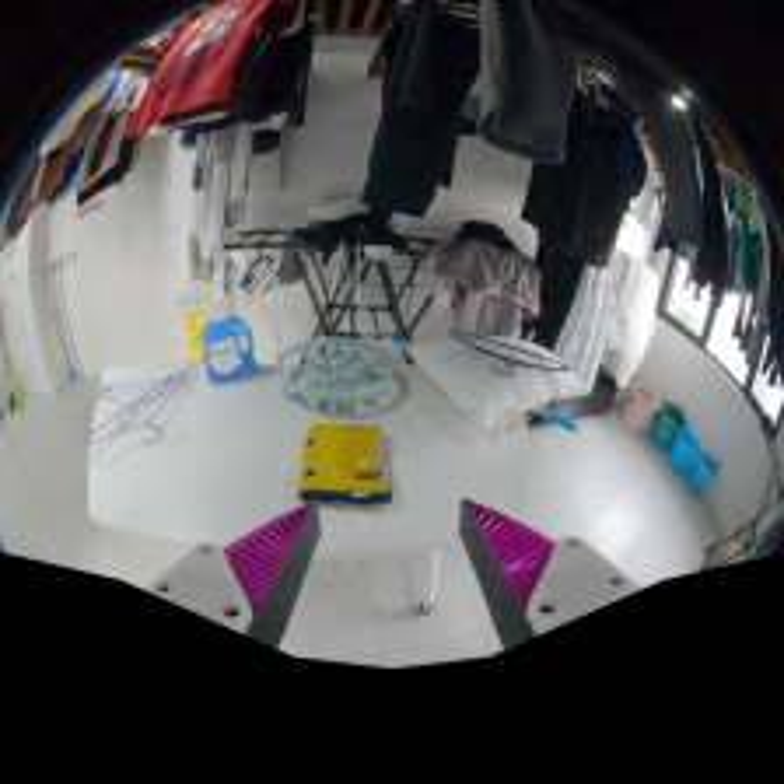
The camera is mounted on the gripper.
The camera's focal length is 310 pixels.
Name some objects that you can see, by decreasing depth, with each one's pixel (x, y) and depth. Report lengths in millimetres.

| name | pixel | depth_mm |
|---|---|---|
| pink bucket | [642, 407] | 2065 |
| black folding drying rack | [337, 313] | 1804 |
| yellow bottle | [194, 323] | 1494 |
| blue detergent bottle | [229, 344] | 728 |
| yellow folded cloth | [337, 460] | 575 |

